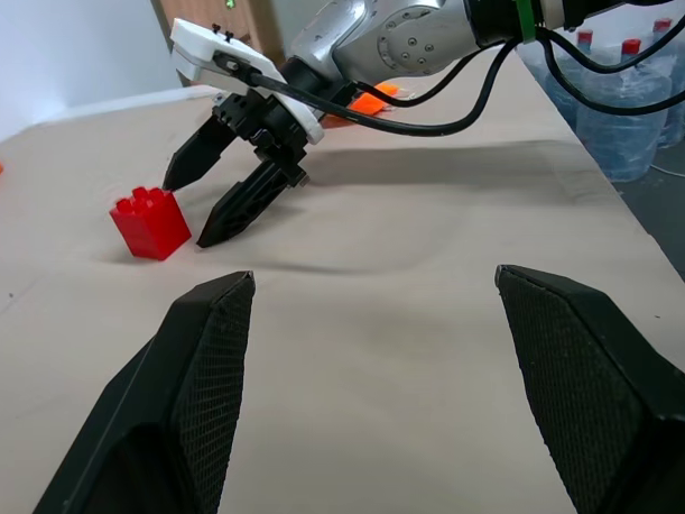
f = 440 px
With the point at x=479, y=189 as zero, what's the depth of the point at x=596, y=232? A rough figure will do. -6 cm
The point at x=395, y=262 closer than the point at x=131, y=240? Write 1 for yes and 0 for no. 1
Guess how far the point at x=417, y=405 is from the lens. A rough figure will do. 17 cm
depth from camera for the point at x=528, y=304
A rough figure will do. 9 cm
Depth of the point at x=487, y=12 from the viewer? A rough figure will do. 26 cm
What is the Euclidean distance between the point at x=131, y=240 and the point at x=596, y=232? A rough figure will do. 29 cm
